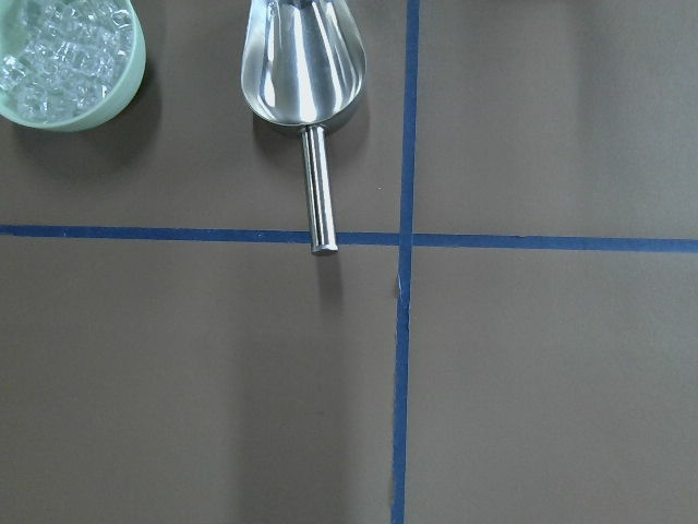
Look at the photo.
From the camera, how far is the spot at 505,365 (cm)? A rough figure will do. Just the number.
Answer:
39
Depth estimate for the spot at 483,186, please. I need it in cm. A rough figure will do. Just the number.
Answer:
40
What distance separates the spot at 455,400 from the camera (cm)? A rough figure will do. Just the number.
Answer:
39
